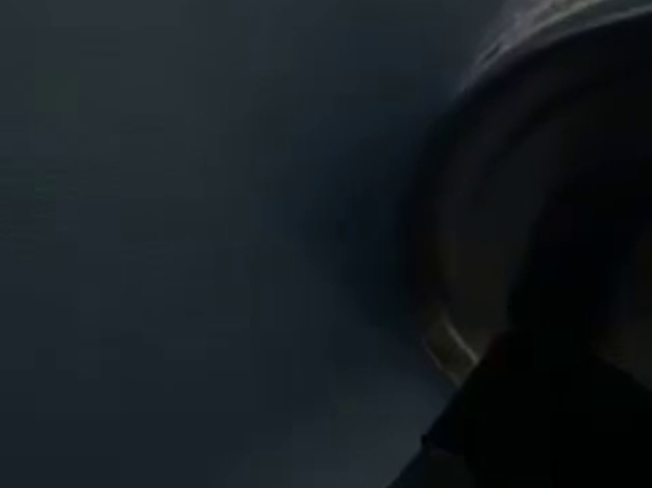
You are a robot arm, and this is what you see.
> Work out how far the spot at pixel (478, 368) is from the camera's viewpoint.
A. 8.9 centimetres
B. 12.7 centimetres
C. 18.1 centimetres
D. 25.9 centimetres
A
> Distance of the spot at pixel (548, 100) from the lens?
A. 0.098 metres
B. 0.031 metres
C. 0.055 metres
A
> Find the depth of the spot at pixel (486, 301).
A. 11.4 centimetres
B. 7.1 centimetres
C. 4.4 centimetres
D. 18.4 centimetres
A
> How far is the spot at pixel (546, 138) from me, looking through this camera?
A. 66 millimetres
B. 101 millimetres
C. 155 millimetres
B
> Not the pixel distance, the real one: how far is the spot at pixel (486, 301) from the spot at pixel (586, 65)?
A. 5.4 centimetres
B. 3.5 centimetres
B
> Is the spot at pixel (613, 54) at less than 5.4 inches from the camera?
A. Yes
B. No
A
